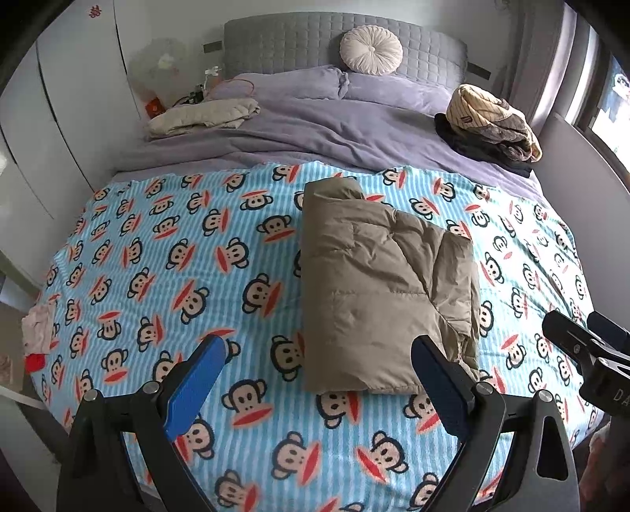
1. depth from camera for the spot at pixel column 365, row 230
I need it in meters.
approximately 0.369 m
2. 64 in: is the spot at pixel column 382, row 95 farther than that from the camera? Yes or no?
no
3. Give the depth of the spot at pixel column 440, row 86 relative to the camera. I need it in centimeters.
approximately 113.8 cm
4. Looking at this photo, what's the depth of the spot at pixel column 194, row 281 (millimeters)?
approximately 445 mm
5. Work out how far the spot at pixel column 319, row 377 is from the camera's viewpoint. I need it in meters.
approximately 0.297 m
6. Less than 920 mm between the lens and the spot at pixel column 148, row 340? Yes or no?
yes
